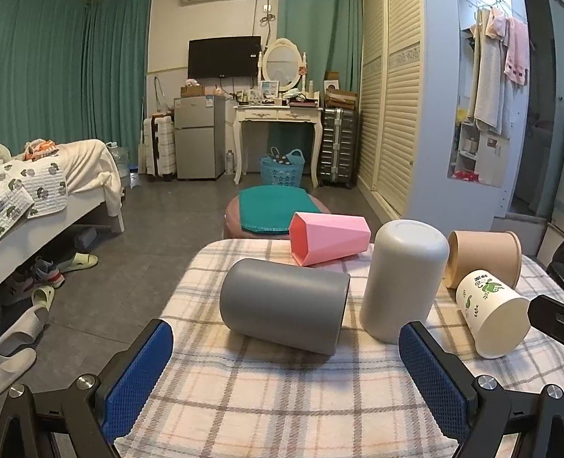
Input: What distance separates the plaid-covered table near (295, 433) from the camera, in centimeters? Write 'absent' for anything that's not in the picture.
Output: 15.7
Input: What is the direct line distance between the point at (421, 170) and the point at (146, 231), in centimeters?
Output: 159.0
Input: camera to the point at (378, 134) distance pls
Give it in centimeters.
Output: 190.6
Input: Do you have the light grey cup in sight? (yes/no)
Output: Yes
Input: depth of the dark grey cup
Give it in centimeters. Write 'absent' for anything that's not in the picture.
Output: 20.7
